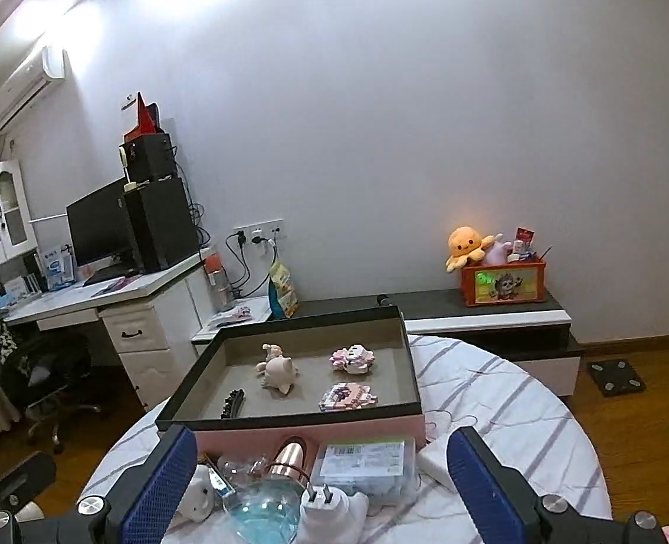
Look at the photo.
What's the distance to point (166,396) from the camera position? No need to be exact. 53 inches
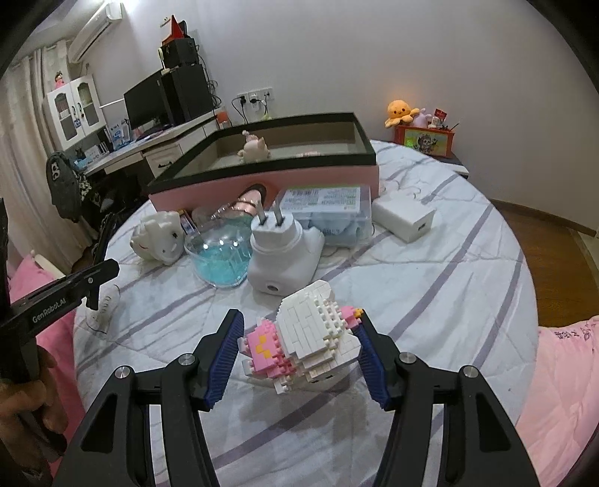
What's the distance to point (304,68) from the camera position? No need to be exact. 40 inches
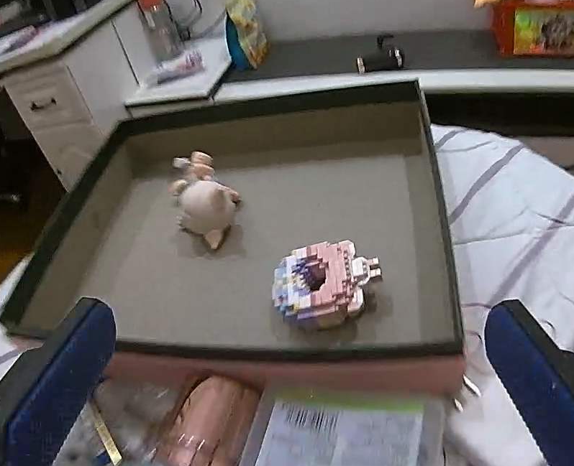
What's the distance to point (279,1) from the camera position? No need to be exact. 50 inches
